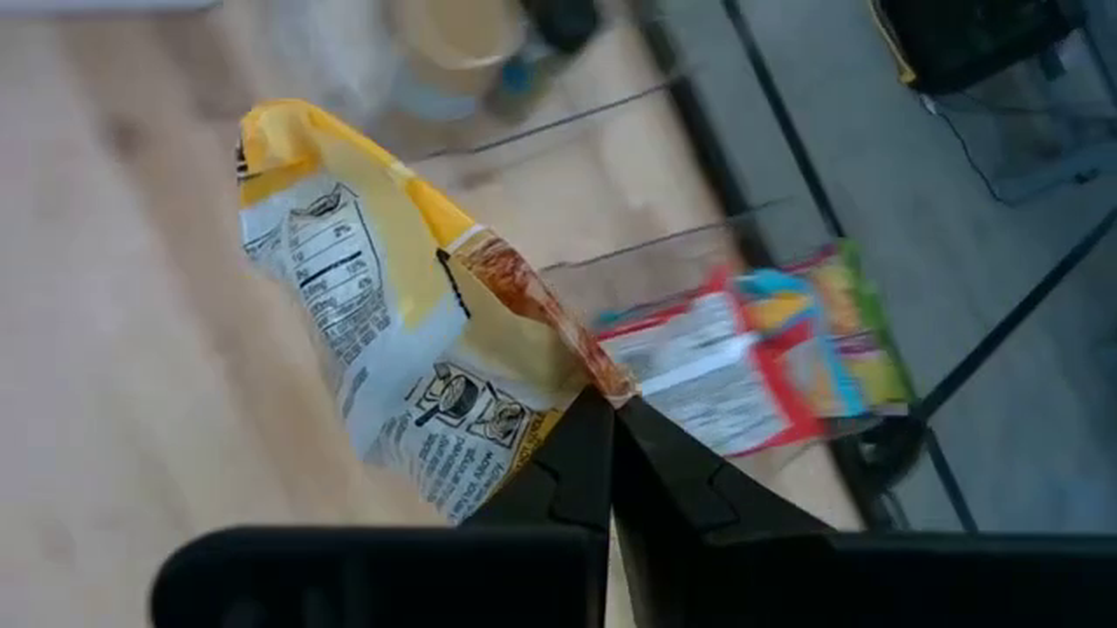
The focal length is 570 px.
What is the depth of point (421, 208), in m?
0.12
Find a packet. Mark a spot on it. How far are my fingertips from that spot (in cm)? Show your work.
Where the fingertips would meet: at (613, 412), depth ≈ 10.9 cm
Packet: at (463, 360), depth ≈ 11.5 cm
Ahead = object depth − fingertip depth = 11.5 − 10.9 = 0.6 cm
Right of the fingertips ≈ -3.0 cm
Down from the fingertips ≈ -1.0 cm
Distance = √(ahead² + right² + down²) = √(0.6² + (-3.0)² + (-1.0)²) = 3.2 cm
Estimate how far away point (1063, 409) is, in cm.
250.0
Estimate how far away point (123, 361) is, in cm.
28.6
